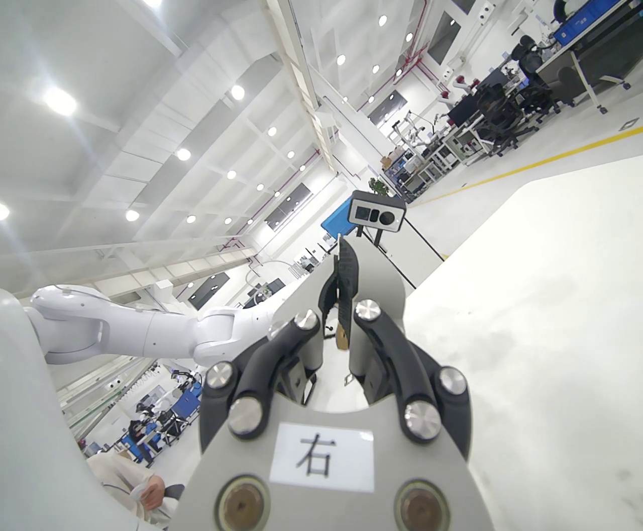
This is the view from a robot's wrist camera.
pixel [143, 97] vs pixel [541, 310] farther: pixel [143, 97]
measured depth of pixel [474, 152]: 15.6 ft
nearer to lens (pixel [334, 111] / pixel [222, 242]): pixel [334, 111]
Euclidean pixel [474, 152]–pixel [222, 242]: 21.5 ft
